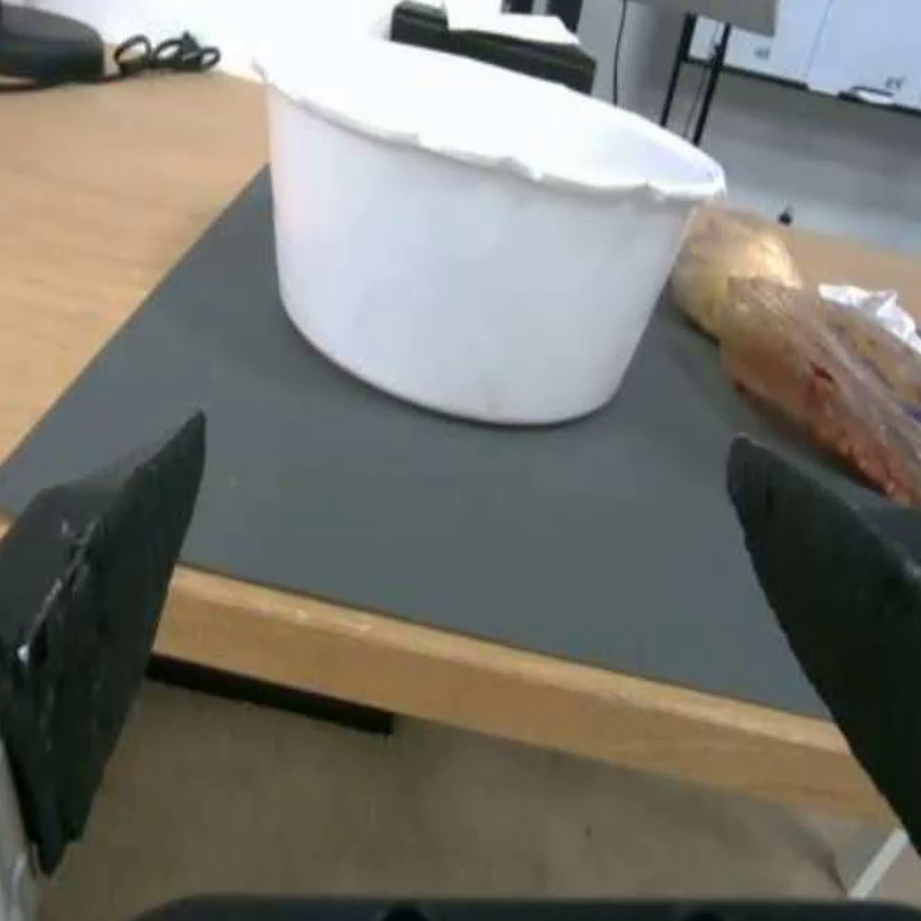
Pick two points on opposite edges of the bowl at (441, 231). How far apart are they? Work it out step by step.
Real size ≈ 18.4 cm
Endpoints: (269, 180), (658, 296)
Apparent size = sqrt((658 - 269)^2 + (296 - 180)^2) = 406 px
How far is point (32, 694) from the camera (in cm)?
7.7
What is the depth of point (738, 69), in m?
2.59
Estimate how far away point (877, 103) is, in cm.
262.0
